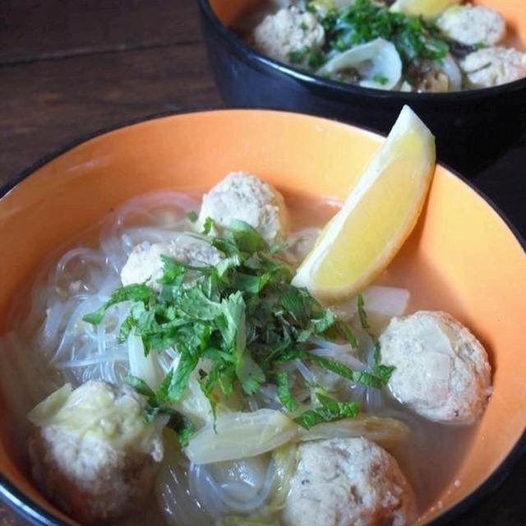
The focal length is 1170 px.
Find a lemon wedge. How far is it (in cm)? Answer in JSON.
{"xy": [372, 214], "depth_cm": 36.2}
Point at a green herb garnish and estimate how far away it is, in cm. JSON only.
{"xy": [233, 328], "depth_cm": 31.8}
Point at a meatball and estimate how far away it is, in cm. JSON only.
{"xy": [94, 451], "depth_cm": 29.7}
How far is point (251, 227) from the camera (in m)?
0.366
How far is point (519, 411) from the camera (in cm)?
31.1
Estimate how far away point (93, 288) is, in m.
0.368
